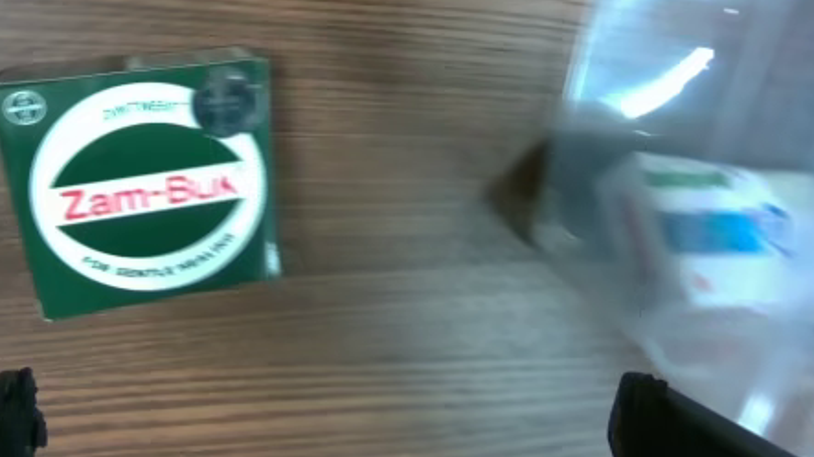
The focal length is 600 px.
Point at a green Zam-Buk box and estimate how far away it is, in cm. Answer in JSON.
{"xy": [133, 133], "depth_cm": 14.3}
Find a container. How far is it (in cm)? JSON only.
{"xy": [728, 149], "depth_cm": 23.2}
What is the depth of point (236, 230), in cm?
16.0
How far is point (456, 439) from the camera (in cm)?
24.9
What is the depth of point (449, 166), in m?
0.200
